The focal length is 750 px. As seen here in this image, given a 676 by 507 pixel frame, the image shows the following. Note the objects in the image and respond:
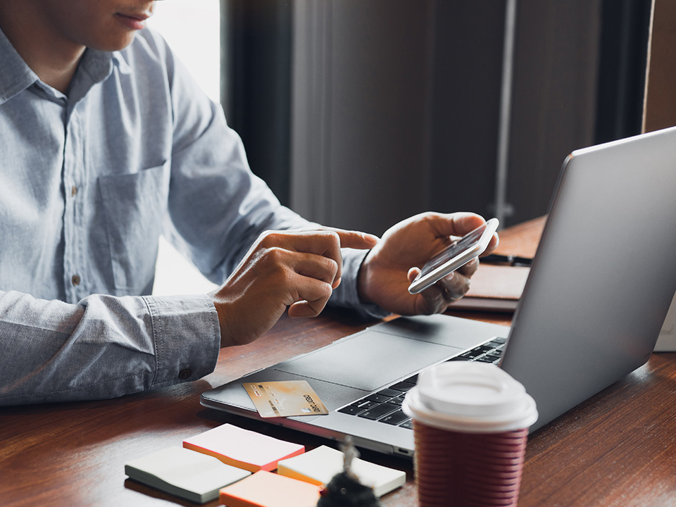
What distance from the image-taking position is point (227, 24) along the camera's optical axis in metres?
2.22

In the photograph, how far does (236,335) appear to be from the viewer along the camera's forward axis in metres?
0.87

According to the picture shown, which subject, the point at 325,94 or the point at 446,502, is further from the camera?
the point at 325,94

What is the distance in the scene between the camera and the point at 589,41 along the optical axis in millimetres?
3178

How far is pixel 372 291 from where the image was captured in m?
1.09

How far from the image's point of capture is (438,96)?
3.12m

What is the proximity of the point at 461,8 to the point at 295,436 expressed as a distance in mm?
2771

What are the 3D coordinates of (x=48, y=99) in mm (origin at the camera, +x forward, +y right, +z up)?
(1159, -452, 240)

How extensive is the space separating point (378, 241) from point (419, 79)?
2087 millimetres

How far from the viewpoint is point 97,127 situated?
1.27m

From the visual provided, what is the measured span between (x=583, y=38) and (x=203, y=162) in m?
2.29

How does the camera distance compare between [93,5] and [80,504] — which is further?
[93,5]

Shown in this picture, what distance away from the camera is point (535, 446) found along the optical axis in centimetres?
67

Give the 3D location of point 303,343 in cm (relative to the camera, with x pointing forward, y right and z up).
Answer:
(97, -4, -12)

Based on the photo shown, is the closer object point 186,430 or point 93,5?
point 186,430

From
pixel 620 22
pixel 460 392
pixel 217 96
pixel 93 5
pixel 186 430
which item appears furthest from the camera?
pixel 620 22

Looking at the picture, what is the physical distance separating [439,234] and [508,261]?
323mm

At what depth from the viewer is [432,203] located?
126 inches

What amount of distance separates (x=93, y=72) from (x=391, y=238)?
0.55 m

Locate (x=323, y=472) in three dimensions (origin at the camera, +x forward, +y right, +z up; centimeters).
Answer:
(58, -1, -17)

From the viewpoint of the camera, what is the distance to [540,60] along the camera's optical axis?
3.30 m

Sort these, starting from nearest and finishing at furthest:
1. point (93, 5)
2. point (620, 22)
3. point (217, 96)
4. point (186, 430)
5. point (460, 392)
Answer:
1. point (460, 392)
2. point (186, 430)
3. point (93, 5)
4. point (217, 96)
5. point (620, 22)

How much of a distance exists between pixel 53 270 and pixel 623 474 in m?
0.93
